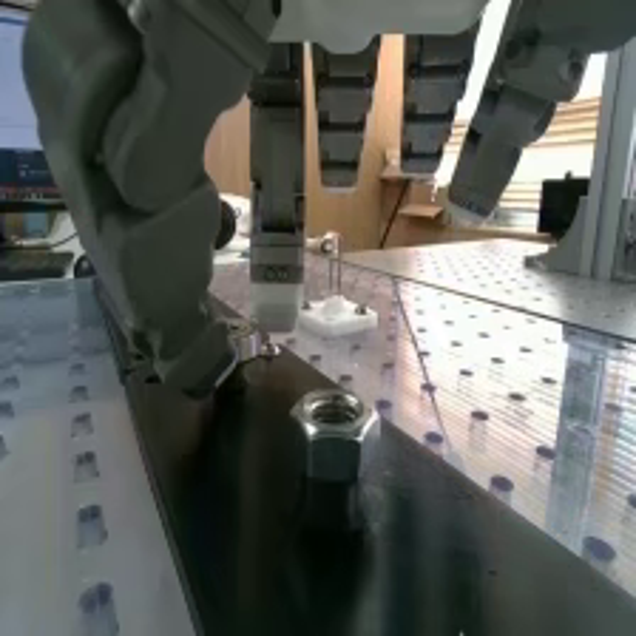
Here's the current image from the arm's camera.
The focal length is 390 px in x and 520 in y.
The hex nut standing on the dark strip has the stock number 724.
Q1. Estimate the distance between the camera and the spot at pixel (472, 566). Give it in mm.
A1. It's 76 millimetres away.

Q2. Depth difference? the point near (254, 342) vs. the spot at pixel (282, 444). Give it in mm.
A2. I'd say 27 millimetres.

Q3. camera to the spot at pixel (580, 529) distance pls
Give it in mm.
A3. The camera is 94 millimetres from the spot at pixel (580, 529).

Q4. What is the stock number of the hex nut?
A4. The hex nut's stock number is 724.

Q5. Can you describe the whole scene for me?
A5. A grey robotic hand hangs over a dark strip, its fingers near a small shiny metal part, while a silver hex nut stands closer to the camera. On both sides are clear or pale surfaces dotted with rows of holes, and a small white base with a metal piece sits further back. Behind them are a screen on the left, wood-coloured panels and a bright window area with blinds.

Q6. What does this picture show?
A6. A grey robotic hand reaches down over a dark surface where a shiny metal hex nut stands, with a perforated tabletop around it.

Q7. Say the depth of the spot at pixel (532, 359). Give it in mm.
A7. Depth: 193 millimetres.

